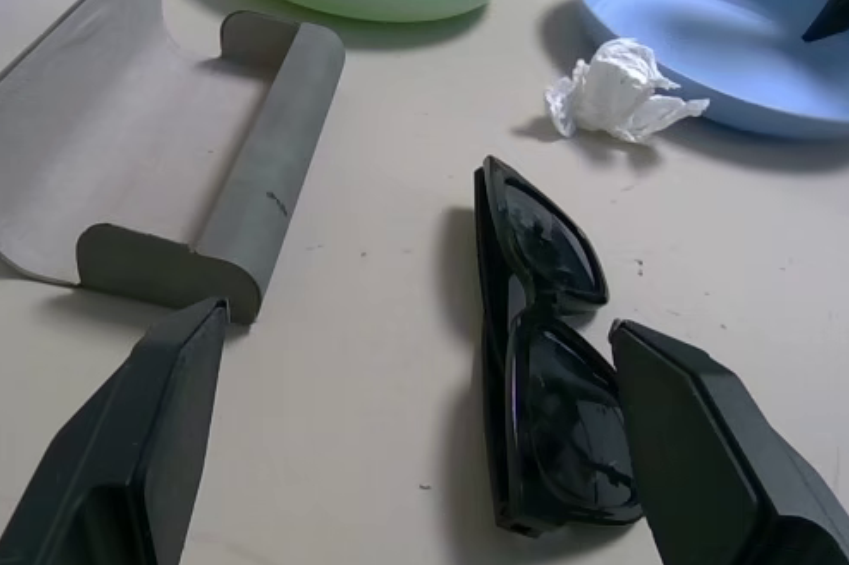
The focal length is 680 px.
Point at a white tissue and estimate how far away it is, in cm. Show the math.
Pixel: (609, 97)
Opposite edges: (599, 48), (645, 141)
Apparent size = sqrt((645 - 599)**2 + (141 - 48)**2) = 104 px
Real size ~ 5.0 cm
Distance from the camera = focal length * real size / apparent size = 680 * 5.0 / 104 = 32.7 cm
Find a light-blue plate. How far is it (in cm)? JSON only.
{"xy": [724, 21], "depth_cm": 44.9}
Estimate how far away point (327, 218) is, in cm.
25.9
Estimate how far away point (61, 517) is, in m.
0.072
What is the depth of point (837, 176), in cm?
34.8
